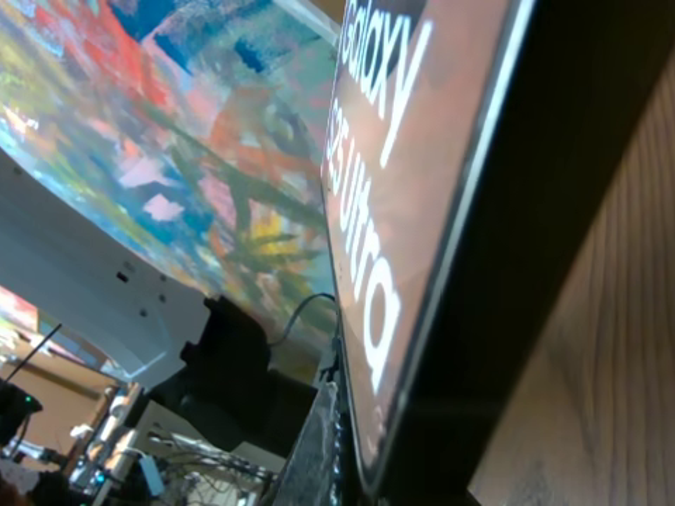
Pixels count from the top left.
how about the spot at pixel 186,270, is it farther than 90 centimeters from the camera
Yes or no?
yes
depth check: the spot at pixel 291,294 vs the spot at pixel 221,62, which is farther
It would be the spot at pixel 291,294.
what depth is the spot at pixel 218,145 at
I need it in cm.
Approximately 101.5 centimeters.
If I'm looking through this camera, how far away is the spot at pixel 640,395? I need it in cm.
The camera is 20.7 centimeters from the spot at pixel 640,395.
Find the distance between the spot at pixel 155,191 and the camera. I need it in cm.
I'd estimate 122.9 centimeters.
